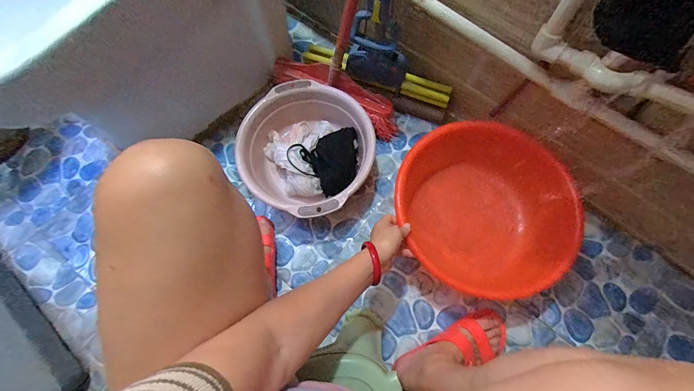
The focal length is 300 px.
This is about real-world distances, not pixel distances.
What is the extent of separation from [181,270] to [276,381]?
5.72 inches

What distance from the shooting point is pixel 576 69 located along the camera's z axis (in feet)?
1.500

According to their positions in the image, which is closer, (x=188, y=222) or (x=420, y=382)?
(x=188, y=222)

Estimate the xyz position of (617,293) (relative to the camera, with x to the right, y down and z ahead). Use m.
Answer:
(0.593, 0.214, 0.660)

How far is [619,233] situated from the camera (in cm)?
70.1

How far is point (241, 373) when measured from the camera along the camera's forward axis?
0.923 feet

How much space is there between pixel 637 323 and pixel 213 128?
109.0 cm

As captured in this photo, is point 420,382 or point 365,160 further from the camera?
point 365,160

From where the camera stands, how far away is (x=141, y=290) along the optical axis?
0.277 m

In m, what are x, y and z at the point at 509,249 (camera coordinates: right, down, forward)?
(0.369, 0.123, 0.681)

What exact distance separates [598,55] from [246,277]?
22.45 inches

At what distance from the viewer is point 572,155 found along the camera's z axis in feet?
2.260

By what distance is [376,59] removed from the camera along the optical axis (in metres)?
0.690

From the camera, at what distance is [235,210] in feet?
1.014

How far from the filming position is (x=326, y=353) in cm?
50.1

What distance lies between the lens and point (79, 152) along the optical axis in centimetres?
79.6

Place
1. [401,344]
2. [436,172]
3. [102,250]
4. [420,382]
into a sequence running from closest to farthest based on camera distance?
1. [102,250]
2. [420,382]
3. [401,344]
4. [436,172]

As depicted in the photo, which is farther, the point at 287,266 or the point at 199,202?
the point at 287,266

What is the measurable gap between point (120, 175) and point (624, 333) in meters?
0.921

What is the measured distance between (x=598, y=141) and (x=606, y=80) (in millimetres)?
277

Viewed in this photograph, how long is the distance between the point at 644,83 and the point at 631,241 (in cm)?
46.4

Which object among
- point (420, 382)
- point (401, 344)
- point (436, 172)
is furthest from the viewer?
point (436, 172)

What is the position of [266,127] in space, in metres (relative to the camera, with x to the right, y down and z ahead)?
(-0.194, -0.165, 0.728)
